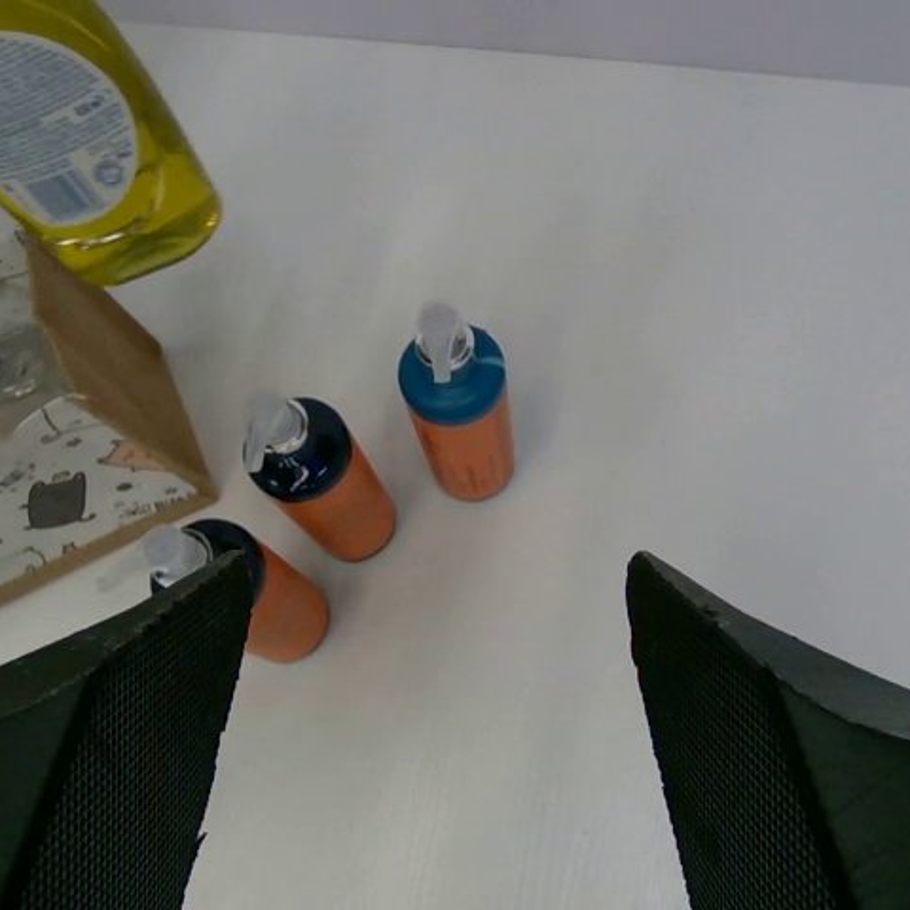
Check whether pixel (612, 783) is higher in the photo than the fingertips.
No.

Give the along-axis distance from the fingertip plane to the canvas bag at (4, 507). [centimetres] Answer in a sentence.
The along-axis distance from the fingertips to the canvas bag at (4, 507) works out to 17.9 centimetres.

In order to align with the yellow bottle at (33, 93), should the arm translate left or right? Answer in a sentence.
To bring the tool in line with the yellow bottle at (33, 93), nudge it left.

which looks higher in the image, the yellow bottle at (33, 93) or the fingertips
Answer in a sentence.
The yellow bottle at (33, 93) is higher in the image.

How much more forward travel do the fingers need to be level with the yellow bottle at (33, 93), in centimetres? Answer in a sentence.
The approach depth from the fingertips to the yellow bottle at (33, 93) is about 21.2 centimetres.

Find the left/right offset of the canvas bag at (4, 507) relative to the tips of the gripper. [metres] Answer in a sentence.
In the left-right direction, the canvas bag at (4, 507) is displaced from the claw by 0.260 metres to the left.

